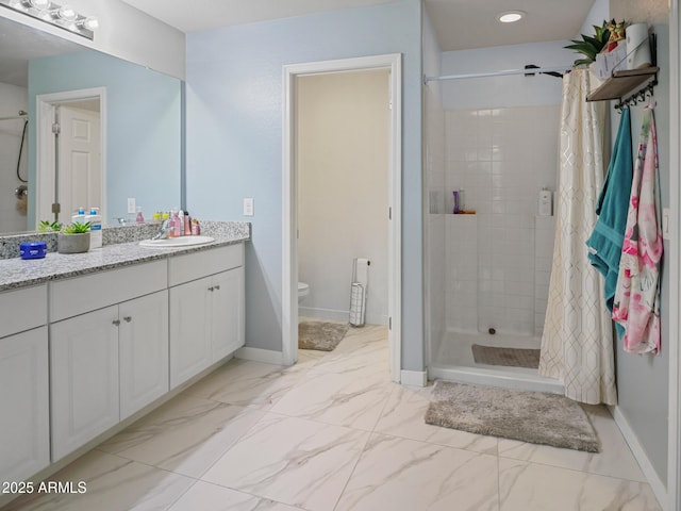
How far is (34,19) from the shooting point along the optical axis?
2.26 m

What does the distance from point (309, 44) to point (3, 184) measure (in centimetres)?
196

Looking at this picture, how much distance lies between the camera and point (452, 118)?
3863 millimetres

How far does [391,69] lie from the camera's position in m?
2.76

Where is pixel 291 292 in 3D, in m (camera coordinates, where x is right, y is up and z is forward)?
(-0.35, -0.26, 3.11)

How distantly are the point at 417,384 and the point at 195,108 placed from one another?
8.26 ft

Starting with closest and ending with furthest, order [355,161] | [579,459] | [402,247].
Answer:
[579,459], [402,247], [355,161]

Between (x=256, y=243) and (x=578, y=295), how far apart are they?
6.86ft

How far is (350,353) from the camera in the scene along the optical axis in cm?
339

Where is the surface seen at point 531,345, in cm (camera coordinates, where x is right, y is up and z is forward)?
(157, -74, 359)

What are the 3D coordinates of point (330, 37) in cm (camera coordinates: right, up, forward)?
(-7, 143, 287)

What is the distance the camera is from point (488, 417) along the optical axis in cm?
233

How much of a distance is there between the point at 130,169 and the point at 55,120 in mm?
553

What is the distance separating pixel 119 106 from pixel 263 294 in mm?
1548

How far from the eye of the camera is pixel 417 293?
109 inches

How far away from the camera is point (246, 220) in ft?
10.4

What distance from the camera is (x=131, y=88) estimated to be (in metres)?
2.90

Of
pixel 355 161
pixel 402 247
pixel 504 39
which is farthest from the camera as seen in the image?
pixel 355 161

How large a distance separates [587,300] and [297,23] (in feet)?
8.25

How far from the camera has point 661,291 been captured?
170 centimetres

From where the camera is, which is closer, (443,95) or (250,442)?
(250,442)

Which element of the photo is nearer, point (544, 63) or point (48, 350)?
point (48, 350)

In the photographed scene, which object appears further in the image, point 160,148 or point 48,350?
point 160,148
